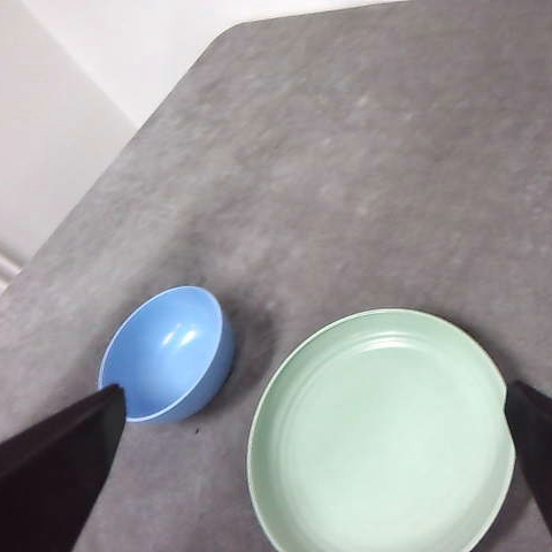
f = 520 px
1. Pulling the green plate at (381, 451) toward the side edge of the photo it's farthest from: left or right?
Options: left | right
left
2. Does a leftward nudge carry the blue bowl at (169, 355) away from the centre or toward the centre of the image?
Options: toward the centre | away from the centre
away from the centre
